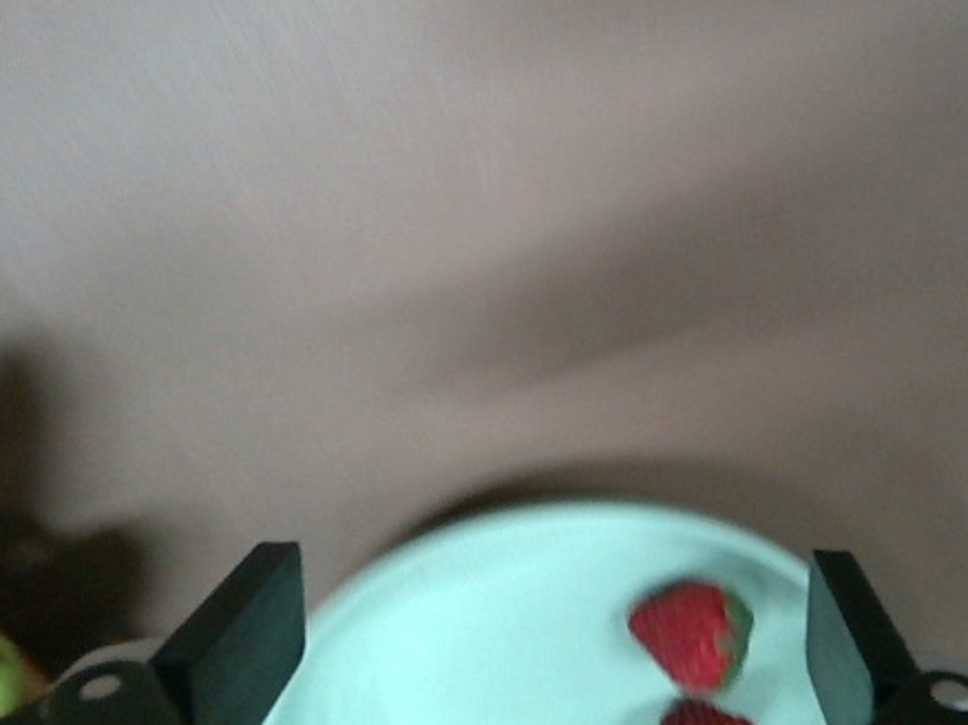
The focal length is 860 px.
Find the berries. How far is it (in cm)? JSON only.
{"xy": [692, 633], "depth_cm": 25.9}
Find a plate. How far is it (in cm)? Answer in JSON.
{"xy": [498, 666], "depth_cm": 27.7}
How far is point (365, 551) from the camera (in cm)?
26.6
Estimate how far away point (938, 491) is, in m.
0.267
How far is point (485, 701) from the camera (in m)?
0.281
